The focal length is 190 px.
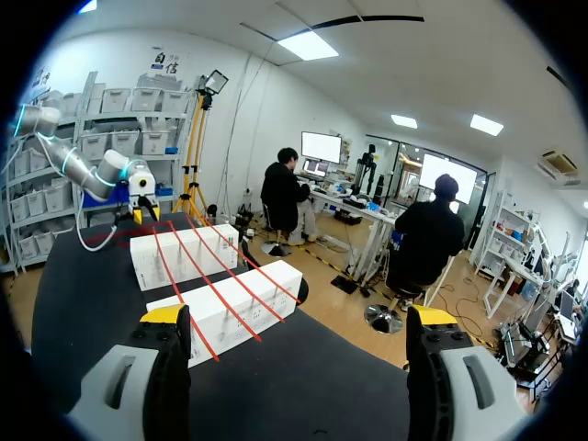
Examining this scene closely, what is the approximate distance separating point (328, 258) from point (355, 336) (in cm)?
116.0

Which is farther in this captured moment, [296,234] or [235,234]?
[296,234]

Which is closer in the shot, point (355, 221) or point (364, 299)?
point (364, 299)

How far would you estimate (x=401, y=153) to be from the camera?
4.648 meters

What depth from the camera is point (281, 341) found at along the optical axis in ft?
1.047

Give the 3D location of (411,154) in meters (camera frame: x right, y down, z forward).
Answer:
(3.141, -1.957, 4.516)

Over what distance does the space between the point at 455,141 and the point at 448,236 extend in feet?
12.580

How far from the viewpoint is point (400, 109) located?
9.953 ft

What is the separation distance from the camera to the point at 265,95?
2.488 metres

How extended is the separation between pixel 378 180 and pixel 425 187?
322.2 centimetres

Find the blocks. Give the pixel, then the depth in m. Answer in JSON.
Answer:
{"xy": [221, 310], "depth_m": 0.236}

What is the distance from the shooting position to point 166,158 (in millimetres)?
1414

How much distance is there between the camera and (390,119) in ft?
12.573

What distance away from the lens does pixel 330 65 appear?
2.162 meters

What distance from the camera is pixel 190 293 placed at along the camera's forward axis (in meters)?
0.247

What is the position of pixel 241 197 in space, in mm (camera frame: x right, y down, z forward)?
(-900, -417, 2915)

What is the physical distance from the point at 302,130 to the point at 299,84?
909 mm

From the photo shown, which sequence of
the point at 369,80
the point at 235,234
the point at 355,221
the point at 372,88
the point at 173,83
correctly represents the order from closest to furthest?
1. the point at 235,234
2. the point at 173,83
3. the point at 369,80
4. the point at 372,88
5. the point at 355,221
